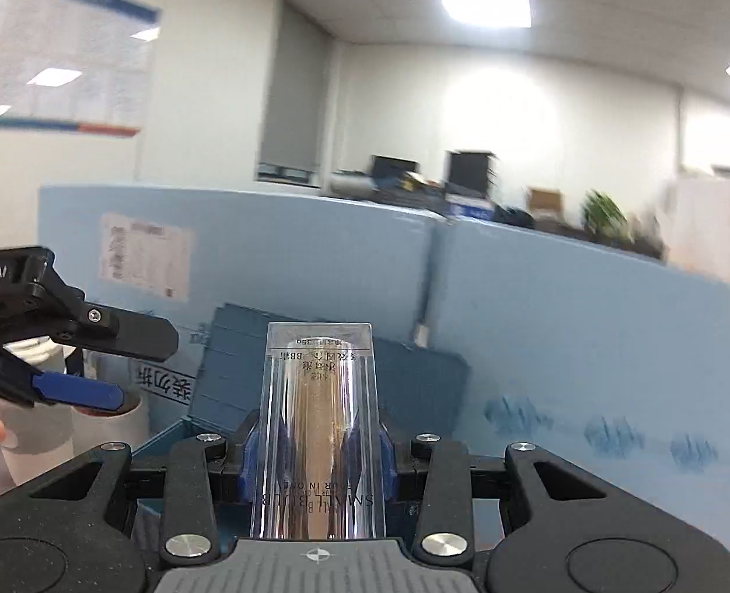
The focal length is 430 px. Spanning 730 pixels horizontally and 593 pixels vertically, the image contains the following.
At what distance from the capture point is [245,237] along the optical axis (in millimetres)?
370

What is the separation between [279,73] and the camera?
3.001 metres

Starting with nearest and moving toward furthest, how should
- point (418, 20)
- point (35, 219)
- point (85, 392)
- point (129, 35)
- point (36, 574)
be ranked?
point (36, 574), point (85, 392), point (35, 219), point (129, 35), point (418, 20)

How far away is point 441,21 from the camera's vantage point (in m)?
3.043

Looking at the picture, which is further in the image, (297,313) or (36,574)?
(297,313)

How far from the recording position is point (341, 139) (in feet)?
13.059

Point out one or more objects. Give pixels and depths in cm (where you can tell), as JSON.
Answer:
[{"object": "clear plastic case", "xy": [318, 428]}, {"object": "open blue storage box", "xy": [238, 370], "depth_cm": 32.6}]

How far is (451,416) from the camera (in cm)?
28.7

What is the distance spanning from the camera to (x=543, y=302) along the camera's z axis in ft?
0.970

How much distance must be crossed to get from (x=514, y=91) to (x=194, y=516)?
4041 millimetres

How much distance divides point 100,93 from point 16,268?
219.9cm

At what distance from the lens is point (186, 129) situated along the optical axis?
2311 mm

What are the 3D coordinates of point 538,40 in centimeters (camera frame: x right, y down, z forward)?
(148.4, -210.3, 295.6)

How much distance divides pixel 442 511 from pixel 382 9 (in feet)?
12.176

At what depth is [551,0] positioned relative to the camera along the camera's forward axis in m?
2.259

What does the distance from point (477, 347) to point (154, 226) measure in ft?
1.041

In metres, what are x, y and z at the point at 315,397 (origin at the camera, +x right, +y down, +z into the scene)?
(-0.014, 0.029, 0.124)

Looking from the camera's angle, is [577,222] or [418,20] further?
[577,222]
